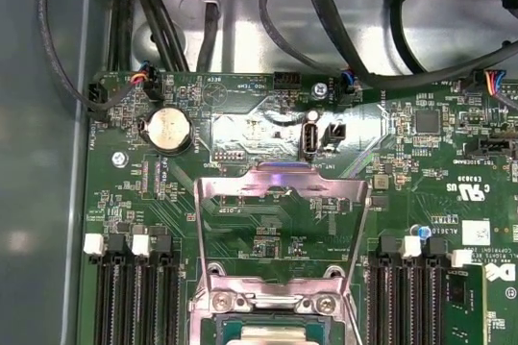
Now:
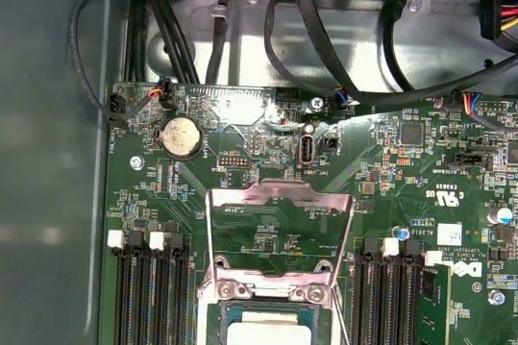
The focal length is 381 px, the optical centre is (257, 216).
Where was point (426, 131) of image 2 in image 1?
[443, 117]
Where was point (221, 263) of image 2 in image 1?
[216, 271]
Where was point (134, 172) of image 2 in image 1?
[116, 170]
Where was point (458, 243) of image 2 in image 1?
[487, 242]
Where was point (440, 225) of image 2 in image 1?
[465, 222]
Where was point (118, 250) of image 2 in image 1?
[97, 257]
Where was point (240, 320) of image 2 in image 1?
[239, 337]
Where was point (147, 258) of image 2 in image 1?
[131, 266]
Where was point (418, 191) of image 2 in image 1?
[438, 185]
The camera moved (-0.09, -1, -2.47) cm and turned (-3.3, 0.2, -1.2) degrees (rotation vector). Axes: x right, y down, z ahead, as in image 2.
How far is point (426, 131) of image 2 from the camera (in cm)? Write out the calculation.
Same point in image 1: (443, 117)
Lens distortion: small
Without the rotation = (443, 117) rotated by (3.3, -0.2, 1.2) degrees = (447, 97)
Parallax in y = 97 − 131 = -34 px
Pixels from centre = 97 − 216 = -119 px
Depth = (focal length × move down − pixels from centre × move ahead) ÷ parallax = (381 × (-1) − (-119) × (-2.47)) ÷ (-34) = (-381 − 293.93) ÷ (-34) = -674.93 ÷ (-34) = 19.9 cm
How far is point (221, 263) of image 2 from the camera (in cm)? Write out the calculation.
Same point in image 1: (216, 271)
Lens distortion: small
Without the rotation = (216, 271) rotated by (3.3, -0.2, 1.2) degrees = (214, 248)
Parallax in y = 248 − 263 = -15 px
Pixels from centre = 248 − 216 = 32 px
Depth = (focal length × move down − pixels from centre × move ahead) ÷ parallax = (381 × (-1) − 32 × (-2.47)) ÷ (-15) = (-381 − (-79.04)) ÷ (-15) = -301.96 ÷ (-15) = 20.1 cm
